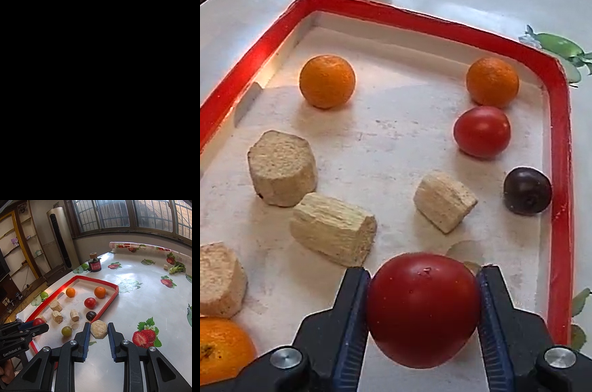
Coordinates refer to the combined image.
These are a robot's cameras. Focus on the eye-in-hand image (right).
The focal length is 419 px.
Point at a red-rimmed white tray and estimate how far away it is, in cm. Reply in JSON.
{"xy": [561, 160], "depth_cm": 24.2}
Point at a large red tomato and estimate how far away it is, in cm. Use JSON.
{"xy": [422, 310], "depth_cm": 10.1}
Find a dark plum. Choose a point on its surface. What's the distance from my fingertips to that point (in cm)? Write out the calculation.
Where the fingertips would meet: pixel (419, 279), depth ≈ 13.1 cm
Dark plum: pixel (527, 189), depth ≈ 22.4 cm
Ahead = object depth - fingertip depth = 22.4 - 13.1 = 9.3 cm
Right of the fingertips ≈ 5.9 cm
Down from the fingertips ≈ -2.5 cm
Straight-line distance = √(ahead² + right² + down²) = √(9.3² + 5.9² + (-2.5)²) = 11.3 cm
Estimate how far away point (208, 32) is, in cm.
27.7
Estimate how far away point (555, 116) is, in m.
0.275
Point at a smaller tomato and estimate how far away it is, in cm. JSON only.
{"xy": [481, 131], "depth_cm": 24.1}
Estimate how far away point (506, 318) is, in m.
0.090
